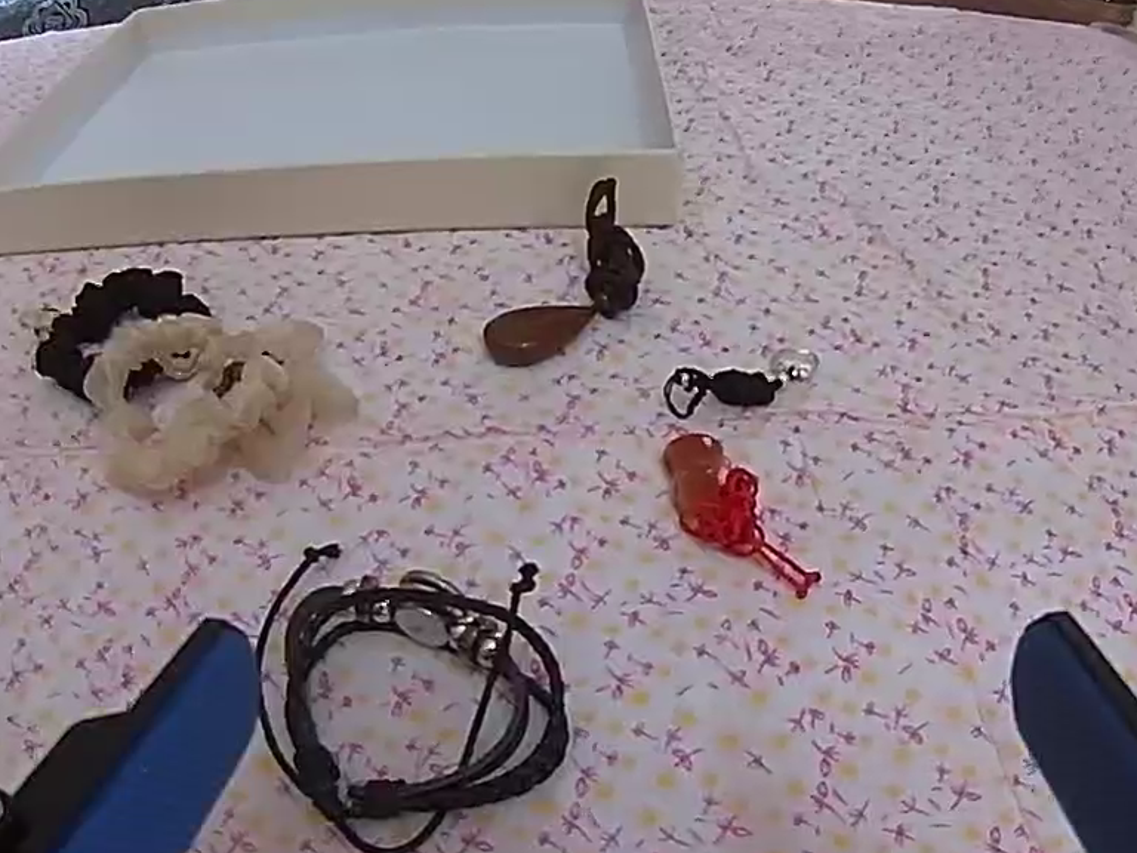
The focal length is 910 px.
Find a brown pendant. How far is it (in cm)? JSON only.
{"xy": [524, 338], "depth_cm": 30.2}
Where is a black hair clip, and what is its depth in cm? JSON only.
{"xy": [739, 385], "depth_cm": 28.6}
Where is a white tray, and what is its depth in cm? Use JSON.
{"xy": [409, 104], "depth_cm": 45.2}
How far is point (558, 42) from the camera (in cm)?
52.1
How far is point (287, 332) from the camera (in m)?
0.294
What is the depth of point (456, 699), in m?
0.206
